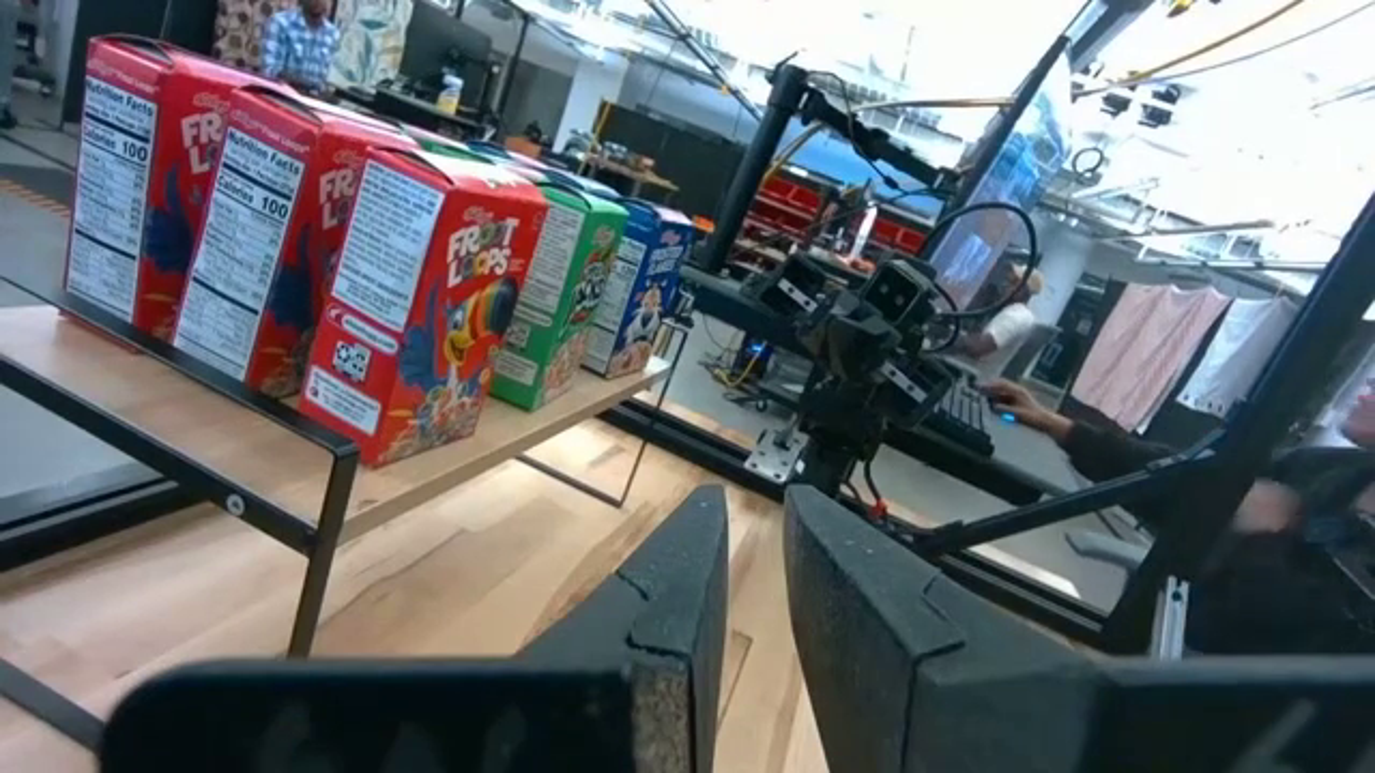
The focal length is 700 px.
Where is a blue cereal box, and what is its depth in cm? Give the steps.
Pixel: (656, 243)
Opposite edges: (620, 375), (659, 208)
Size in the image = √((659 − 620)² + (375 − 208)²) = 171 px
Actual size ≈ 12.4 cm
Depth = focal length × actual size / size in the image = 700 × 12.4 / 171 = 50.8 cm
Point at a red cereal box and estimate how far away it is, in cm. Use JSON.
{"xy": [155, 108], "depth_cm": 26.7}
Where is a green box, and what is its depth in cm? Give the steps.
Pixel: (585, 222)
Opposite edges: (531, 410), (585, 193)
Size in the image = √((585 − 531)² + (410 − 193)²) = 224 px
Actual size ≈ 12.3 cm
Depth = focal length × actual size / size in the image = 700 × 12.3 / 224 = 38.4 cm
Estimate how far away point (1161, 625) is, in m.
0.68
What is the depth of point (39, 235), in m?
2.79
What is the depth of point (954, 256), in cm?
105.9
